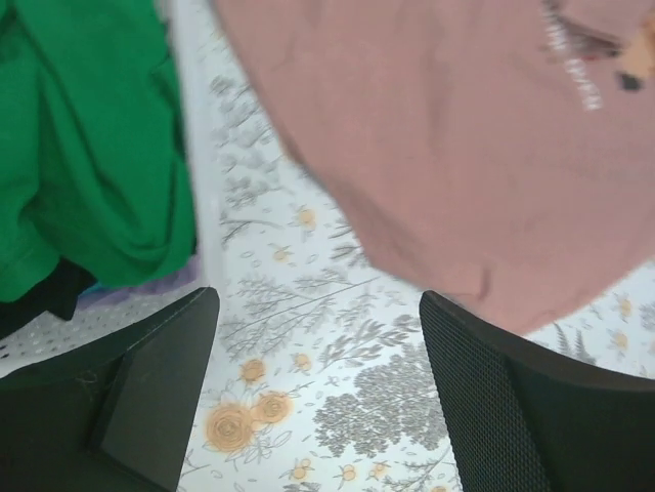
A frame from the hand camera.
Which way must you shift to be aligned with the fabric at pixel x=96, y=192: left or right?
left
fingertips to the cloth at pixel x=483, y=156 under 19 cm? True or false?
false
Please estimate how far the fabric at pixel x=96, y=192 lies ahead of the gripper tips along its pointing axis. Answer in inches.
3.7 in
